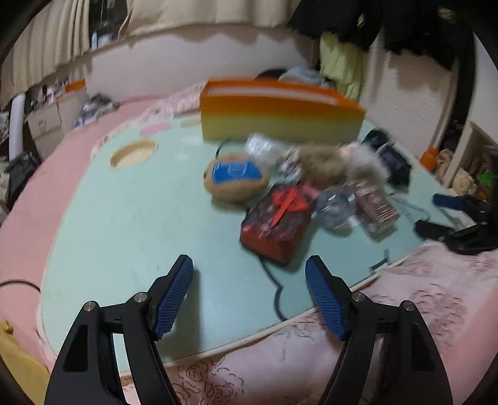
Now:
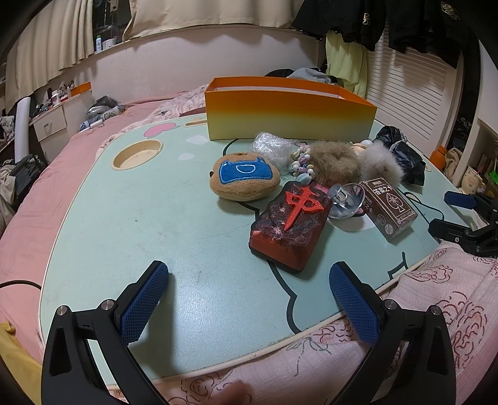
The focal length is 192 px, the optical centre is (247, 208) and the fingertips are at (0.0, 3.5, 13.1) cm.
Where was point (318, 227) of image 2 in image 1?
[302, 224]
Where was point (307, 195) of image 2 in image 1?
[292, 196]
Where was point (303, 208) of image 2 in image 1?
[288, 208]
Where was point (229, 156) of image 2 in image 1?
[222, 159]
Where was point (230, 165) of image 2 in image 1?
[223, 168]
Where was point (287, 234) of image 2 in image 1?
[273, 231]
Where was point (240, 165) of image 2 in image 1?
[231, 168]
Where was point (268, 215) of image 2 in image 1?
[257, 213]
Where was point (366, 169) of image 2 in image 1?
[352, 171]
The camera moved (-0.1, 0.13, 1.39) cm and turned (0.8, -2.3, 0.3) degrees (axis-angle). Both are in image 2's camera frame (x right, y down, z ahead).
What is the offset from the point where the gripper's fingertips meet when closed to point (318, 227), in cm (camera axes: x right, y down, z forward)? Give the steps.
In image 1: (302, 224)
Lens distortion: small
Corrected for the turn = (302, 224) rotated by (-0.8, 2.3, -0.3) degrees = (311, 227)
Disparity in x = 311 - 318 = -7 px, too small to triangulate
Depth by eye ≈ 12.0 cm
Right of the camera ≈ 4.6 cm
Down from the camera ≈ 1.2 cm
From the fingertips = (right, down, depth) - fingertips = (4.6, 1.2, 12.0) - (0.0, 3.5, 13.1) = (4.6, -2.3, -1.1) cm
Would closing now pinch that exact spot? no
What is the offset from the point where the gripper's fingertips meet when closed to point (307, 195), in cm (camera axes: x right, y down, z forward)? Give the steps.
In image 1: (292, 196)
Lens distortion: small
Corrected for the turn = (292, 196) rotated by (-0.8, 2.3, -0.3) degrees = (300, 198)
Disparity in x = 300 - 307 = -7 px, too small to triangulate
Depth by eye ≈ 13.4 cm
Right of the camera = (x - centre x) × depth / focal length = (307 - 247) × 13.4 / 192 = 4.2 cm
Down from the camera = (y - centre y) × depth / focal length = (195 - 208) × 13.4 / 192 = -0.9 cm
From the fingertips = (right, down, depth) - fingertips = (4.2, -0.9, 13.4) - (0.0, 3.5, 13.1) = (4.2, -4.4, 0.3) cm
Would closing now pinch that exact spot? no
